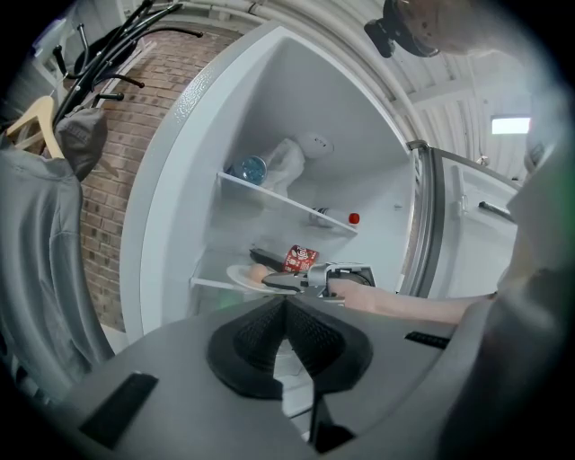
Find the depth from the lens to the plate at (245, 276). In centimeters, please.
30.0 centimeters
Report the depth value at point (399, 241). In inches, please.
11.2 inches
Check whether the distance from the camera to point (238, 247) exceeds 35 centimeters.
yes
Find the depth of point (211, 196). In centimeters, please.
26.2 centimeters
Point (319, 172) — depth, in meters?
0.511 meters
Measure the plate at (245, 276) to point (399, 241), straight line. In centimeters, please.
39.1 centimeters
